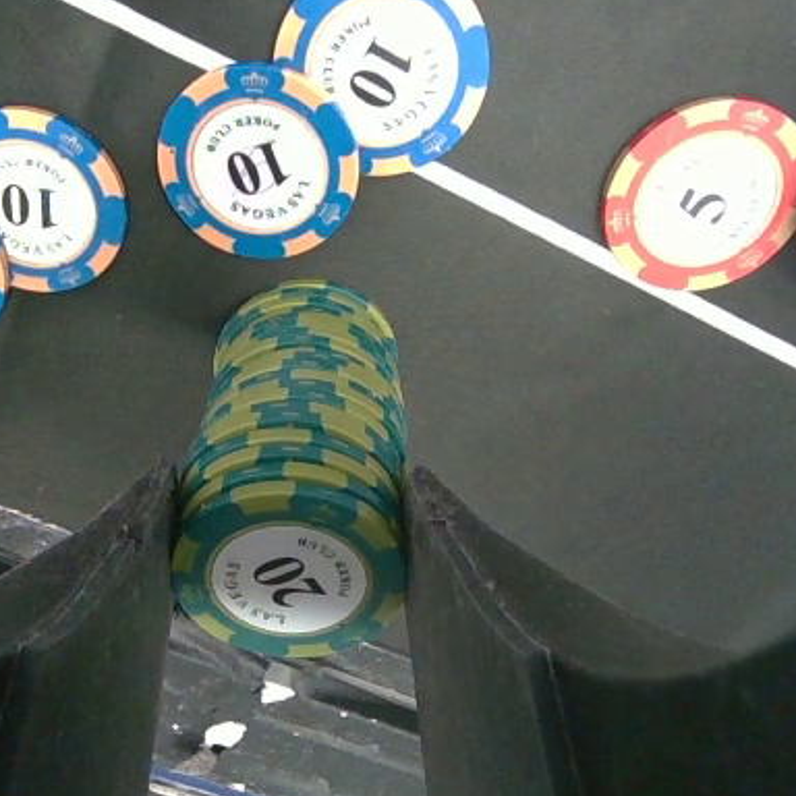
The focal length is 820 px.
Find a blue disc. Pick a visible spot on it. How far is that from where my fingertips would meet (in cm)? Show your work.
Where the fingertips would meet: at (291, 487), depth ≈ 14.9 cm
Blue disc: at (260, 152), depth ≈ 15.8 cm
Ahead = object depth − fingertip depth = 15.8 − 14.9 = 0.9 cm
Right of the fingertips ≈ -0.6 cm
Down from the fingertips ≈ -6.4 cm
Total distance = √(ahead² + right² + down²) = √(0.9² + (-0.6)² + (-6.4)²) = 6.5 cm
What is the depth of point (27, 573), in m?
0.094
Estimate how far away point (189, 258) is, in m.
0.176
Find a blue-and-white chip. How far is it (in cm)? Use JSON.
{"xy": [384, 27], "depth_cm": 14.6}
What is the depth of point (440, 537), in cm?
10.9
